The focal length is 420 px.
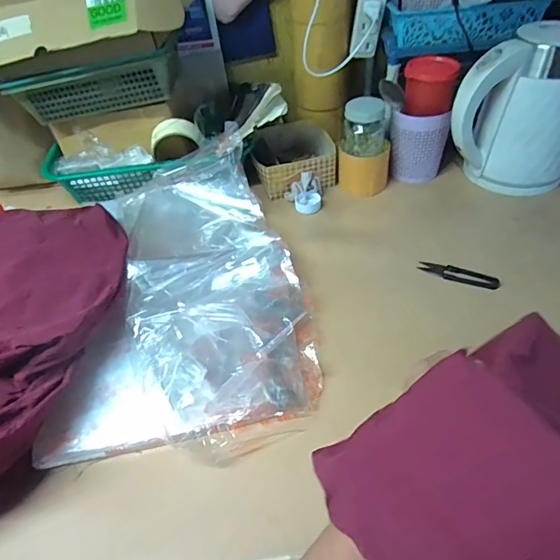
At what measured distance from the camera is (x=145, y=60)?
0.593 metres

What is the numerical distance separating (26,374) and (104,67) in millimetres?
433

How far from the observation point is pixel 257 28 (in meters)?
0.760

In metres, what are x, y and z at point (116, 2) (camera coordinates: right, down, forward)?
(-0.204, -0.345, 0.528)

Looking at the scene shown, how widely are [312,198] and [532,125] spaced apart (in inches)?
13.32

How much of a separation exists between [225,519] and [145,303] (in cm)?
26.3

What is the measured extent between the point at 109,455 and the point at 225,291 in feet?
0.722

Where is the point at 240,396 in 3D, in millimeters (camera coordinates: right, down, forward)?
(-42, 124, 449)

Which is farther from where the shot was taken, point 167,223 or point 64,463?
point 167,223

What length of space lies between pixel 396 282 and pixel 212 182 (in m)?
0.326

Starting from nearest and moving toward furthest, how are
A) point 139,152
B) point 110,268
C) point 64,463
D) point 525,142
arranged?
point 64,463, point 110,268, point 525,142, point 139,152

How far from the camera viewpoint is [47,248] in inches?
21.12

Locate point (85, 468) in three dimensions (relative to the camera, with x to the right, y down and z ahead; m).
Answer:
(-0.195, 0.190, 0.425)

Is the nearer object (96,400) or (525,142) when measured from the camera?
(96,400)

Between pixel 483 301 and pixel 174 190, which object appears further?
pixel 174 190

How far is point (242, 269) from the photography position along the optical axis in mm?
554

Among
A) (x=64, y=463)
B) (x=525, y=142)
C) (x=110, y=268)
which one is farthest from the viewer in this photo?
(x=525, y=142)

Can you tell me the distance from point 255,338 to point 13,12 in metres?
0.533

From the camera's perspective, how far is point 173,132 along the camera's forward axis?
66.7 centimetres

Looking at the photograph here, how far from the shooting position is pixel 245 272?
0.551 m

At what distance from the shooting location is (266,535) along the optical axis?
1.251 feet

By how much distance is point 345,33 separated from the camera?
722 mm

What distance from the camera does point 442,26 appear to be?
65.2 cm
